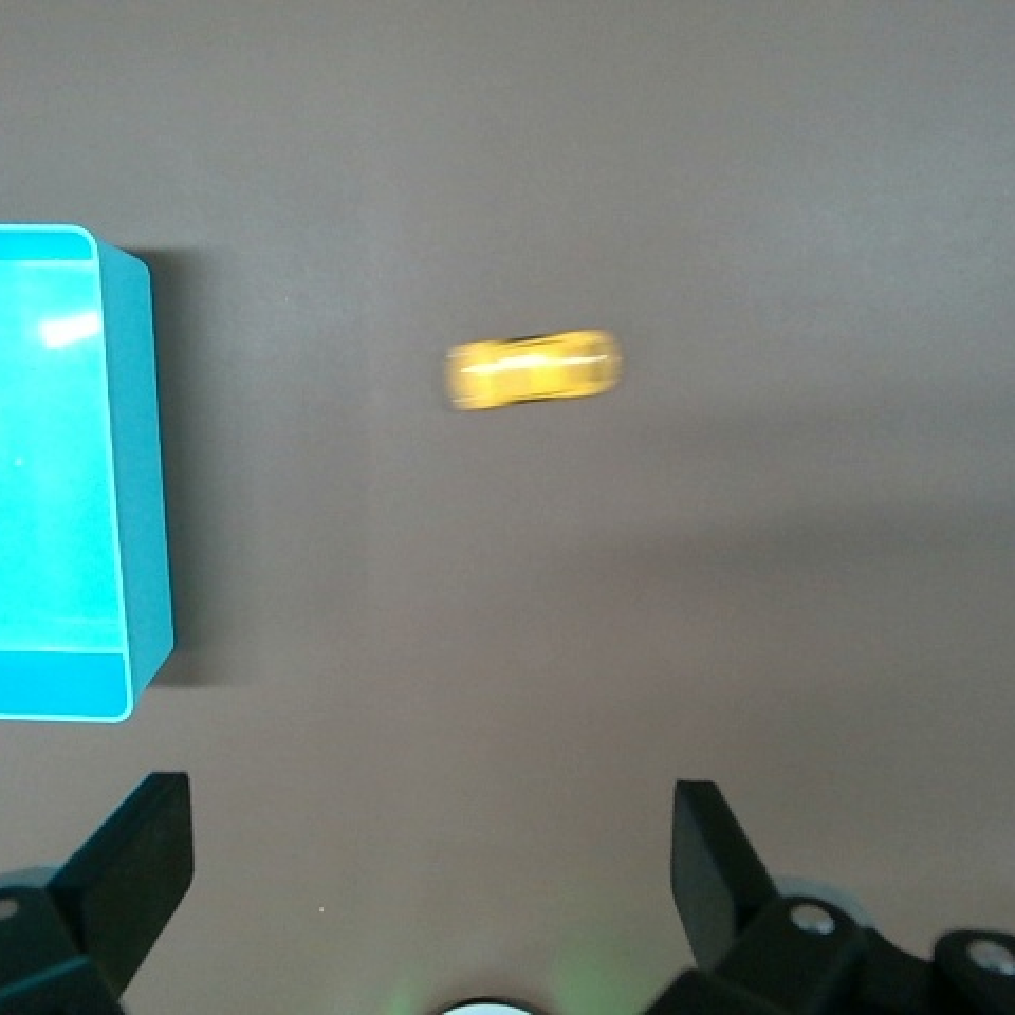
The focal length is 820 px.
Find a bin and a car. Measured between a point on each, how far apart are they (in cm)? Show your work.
Bin: pixel (138, 468), depth ≈ 56.5 cm
Car: pixel (533, 373), depth ≈ 59.6 cm
Gap across the image ≈ 28.4 cm
Depth gap = 59.6 − 56.5 = 3.1 cm
Distance = √(gap across the image² + depth gap²) = √(28.4² + 3.1²) = 28.6 cm
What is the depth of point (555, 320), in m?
0.592
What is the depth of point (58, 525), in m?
0.627
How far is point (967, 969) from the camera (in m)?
0.094
